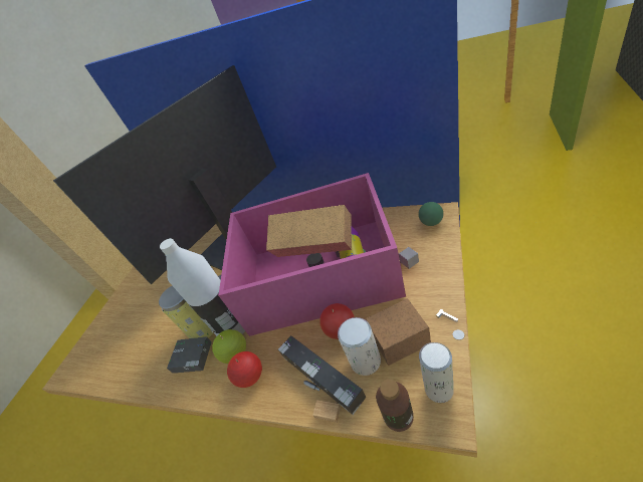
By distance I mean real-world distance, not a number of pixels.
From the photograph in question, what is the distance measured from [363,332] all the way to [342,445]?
41.02 inches

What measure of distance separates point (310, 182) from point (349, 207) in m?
0.29

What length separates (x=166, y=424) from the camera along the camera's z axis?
1.75m

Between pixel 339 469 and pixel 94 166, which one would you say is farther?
pixel 339 469

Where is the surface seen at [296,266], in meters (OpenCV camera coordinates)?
(-0.071, 0.073, 1.020)

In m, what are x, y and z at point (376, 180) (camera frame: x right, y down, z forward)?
(0.184, -0.204, 1.196)

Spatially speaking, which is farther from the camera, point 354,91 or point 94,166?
point 354,91

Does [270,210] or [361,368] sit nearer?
[361,368]

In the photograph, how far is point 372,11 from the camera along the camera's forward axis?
2.791ft

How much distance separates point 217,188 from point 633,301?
1.80m

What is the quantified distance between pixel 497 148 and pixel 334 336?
238.8 centimetres

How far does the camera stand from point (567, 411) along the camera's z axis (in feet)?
4.41

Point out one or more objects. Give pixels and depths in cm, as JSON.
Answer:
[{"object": "can", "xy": [360, 345], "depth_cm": 65.9}, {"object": "ball", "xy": [430, 214], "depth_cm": 94.9}, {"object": "box", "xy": [399, 331], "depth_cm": 71.6}]

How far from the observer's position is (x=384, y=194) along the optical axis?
1231mm

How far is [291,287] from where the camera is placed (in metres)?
0.79

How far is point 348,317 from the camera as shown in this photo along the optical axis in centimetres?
78.0

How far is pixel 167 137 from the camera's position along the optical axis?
0.90m

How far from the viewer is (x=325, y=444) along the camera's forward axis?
4.889ft
